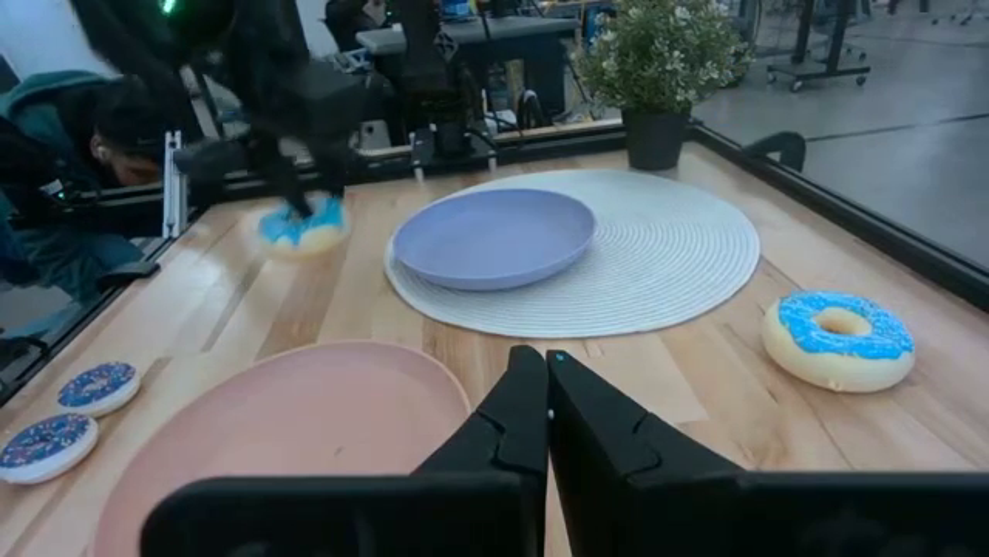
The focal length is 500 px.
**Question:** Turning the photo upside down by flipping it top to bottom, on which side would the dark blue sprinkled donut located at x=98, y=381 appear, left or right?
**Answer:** left

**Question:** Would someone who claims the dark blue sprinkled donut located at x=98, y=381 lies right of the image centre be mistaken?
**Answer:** yes

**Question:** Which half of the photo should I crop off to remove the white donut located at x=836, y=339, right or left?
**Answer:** right

